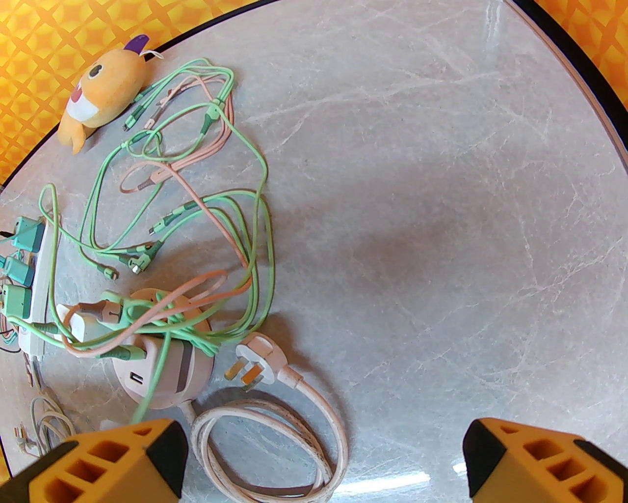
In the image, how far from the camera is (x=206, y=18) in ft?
1.234

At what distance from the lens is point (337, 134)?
266 mm

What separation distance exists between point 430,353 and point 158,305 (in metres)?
0.177

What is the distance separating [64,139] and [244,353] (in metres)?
0.423

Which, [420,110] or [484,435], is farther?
[420,110]

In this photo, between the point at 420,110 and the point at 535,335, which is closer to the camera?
the point at 535,335

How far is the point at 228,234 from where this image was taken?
0.880 ft

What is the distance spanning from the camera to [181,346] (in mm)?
208

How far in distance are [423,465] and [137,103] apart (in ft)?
1.708

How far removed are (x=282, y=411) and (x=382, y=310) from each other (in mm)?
103

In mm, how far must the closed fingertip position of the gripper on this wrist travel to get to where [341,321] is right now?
145

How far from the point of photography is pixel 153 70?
0.372 m

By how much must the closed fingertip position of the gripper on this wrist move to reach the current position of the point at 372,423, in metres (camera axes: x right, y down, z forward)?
(0.038, 0.061, 0.122)

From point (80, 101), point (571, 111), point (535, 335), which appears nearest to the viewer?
point (535, 335)

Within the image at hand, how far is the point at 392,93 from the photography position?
262mm

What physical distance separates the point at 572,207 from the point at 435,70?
0.179m

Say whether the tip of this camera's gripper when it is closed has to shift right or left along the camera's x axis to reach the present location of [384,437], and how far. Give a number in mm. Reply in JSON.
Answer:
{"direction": "right", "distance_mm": 47}

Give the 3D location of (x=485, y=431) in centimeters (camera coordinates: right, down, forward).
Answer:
(4.9, 4.7, 7.6)

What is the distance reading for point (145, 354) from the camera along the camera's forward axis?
0.600 ft

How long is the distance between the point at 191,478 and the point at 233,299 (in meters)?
0.172

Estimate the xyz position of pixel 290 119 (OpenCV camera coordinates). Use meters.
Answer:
(-0.023, -0.138, 0.281)

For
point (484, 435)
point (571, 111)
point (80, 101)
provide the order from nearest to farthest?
point (484, 435) → point (571, 111) → point (80, 101)

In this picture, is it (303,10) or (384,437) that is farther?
(303,10)

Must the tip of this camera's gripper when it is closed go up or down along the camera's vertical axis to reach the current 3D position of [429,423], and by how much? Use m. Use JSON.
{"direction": "down", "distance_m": 0.060}

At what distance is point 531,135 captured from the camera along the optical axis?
0.730 ft

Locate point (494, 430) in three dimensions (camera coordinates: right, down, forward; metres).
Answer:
(0.052, 0.047, 0.076)

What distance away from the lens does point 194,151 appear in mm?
302
